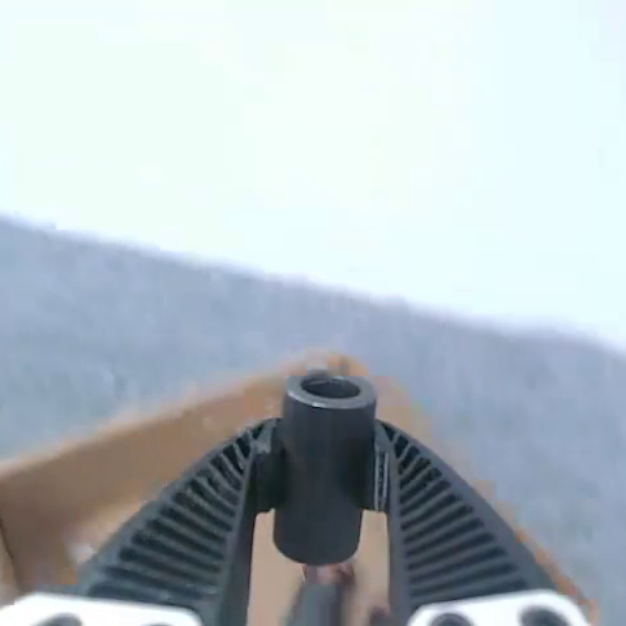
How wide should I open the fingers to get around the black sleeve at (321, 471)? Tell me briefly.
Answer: 1.7 cm, roughly.
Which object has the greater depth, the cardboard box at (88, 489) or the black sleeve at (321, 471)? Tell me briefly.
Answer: The farther one is the cardboard box.
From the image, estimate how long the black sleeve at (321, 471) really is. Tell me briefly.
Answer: About 3.9 cm.
